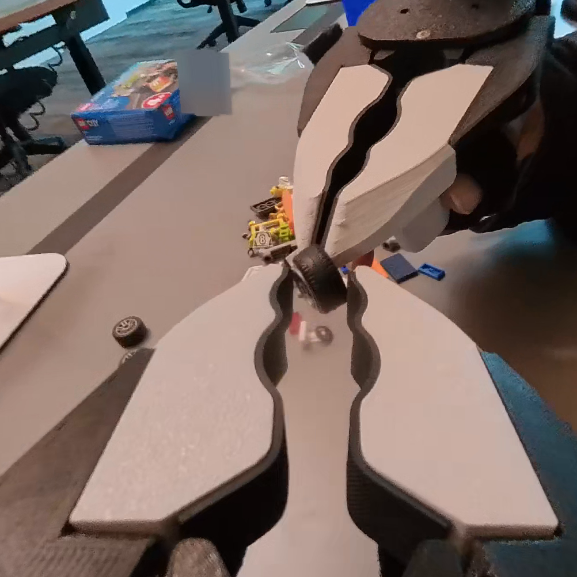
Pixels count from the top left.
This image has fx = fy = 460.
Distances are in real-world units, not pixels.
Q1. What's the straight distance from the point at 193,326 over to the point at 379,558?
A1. The direct distance between the point at 193,326 and the point at 379,558 works out to 143 millimetres.

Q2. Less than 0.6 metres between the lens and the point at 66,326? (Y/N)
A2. Y.

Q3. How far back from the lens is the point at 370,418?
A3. Relative to the camera, the point at 370,418 sits at a depth of 77 millimetres.

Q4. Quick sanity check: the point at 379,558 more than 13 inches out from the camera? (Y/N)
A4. N.

